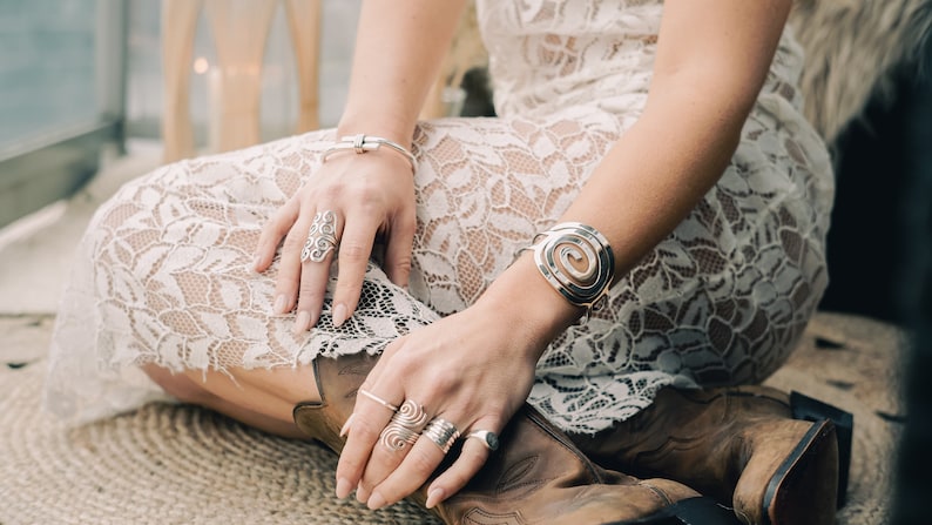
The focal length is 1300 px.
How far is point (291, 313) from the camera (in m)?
0.856
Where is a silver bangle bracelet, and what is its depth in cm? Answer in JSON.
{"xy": [575, 263], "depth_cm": 81.9}
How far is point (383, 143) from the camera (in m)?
0.931
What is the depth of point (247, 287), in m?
0.875
